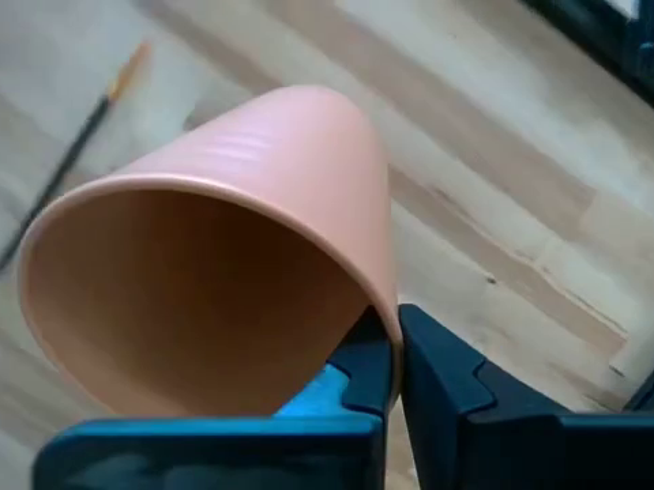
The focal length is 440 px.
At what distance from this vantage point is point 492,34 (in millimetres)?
256

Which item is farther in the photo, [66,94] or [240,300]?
[66,94]

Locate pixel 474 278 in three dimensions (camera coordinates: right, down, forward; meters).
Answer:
(0.092, 0.021, 0.268)

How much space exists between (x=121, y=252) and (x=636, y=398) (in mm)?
306

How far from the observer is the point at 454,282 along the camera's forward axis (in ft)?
0.881

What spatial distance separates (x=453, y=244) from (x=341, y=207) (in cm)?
18.8

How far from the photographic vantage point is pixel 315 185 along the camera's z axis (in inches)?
3.72

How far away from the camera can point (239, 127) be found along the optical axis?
0.115 meters

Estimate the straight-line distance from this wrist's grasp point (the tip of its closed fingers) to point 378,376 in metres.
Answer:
0.041

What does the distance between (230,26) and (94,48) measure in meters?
0.080

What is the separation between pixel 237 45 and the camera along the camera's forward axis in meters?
0.262

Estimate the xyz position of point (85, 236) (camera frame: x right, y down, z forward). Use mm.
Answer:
(-57, -2, 109)

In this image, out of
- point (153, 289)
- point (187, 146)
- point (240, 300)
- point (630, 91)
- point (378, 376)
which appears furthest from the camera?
point (630, 91)

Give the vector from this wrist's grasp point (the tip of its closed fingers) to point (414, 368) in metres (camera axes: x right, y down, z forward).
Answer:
(-0.002, 0.004, -0.027)

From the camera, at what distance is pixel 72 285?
4.29 inches

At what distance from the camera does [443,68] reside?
0.850 feet

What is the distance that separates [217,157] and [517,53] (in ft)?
0.773

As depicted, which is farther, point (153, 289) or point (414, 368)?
point (153, 289)

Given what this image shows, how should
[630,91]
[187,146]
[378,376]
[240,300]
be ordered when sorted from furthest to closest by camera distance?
1. [630,91]
2. [240,300]
3. [187,146]
4. [378,376]

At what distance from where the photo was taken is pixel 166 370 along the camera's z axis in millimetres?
126

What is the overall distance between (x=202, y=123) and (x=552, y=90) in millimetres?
210

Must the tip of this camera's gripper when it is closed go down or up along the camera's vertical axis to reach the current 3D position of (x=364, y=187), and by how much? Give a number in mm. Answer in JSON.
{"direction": "up", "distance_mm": 35}

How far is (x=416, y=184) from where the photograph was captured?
0.869 feet

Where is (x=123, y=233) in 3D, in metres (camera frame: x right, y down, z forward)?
(-0.055, -0.003, 0.124)

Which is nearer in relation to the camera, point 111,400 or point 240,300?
point 111,400

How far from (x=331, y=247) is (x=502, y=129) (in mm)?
222

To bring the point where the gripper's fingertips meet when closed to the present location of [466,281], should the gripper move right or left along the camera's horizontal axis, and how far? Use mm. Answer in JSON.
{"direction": "right", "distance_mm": 68}
